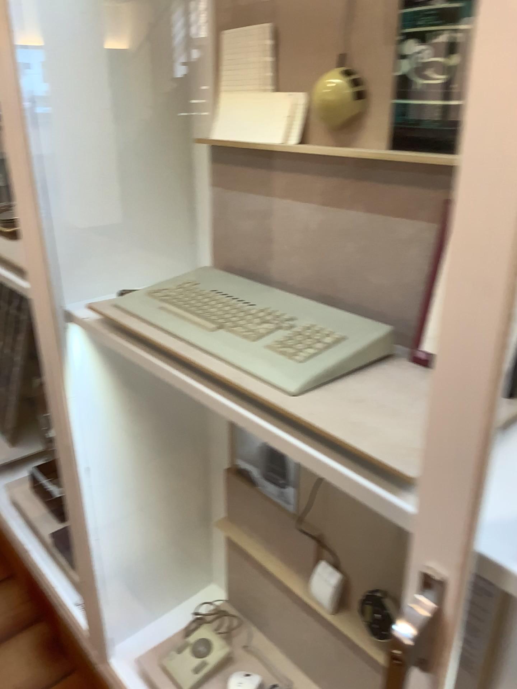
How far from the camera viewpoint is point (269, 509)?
1091 mm

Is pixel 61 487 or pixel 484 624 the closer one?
pixel 484 624

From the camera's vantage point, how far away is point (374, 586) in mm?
1158

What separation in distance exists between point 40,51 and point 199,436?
719 mm

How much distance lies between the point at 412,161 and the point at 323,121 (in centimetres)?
23

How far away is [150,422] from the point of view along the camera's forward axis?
47.1 inches

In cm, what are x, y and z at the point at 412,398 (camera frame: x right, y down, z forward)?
(21, 8, 77)

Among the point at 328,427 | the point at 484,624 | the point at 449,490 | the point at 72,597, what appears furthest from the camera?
the point at 72,597

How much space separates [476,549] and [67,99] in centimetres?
98

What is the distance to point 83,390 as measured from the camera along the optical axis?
51.1 inches

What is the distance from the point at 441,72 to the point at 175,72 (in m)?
0.58

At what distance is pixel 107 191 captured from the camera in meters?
1.19

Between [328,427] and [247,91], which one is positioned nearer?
[328,427]

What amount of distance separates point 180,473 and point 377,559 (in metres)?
0.51

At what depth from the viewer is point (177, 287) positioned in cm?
104

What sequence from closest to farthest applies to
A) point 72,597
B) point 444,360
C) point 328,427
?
point 444,360 → point 328,427 → point 72,597

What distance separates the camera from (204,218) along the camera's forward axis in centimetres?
129

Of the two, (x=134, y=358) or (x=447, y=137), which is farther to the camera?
(x=134, y=358)

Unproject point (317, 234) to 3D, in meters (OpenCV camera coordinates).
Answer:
(0.10, -0.18, 1.00)

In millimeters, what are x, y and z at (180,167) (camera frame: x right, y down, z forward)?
(-173, -383, 1294)

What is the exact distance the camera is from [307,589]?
793mm

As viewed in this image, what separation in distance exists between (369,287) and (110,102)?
2.07 ft

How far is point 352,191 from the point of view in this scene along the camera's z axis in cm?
91
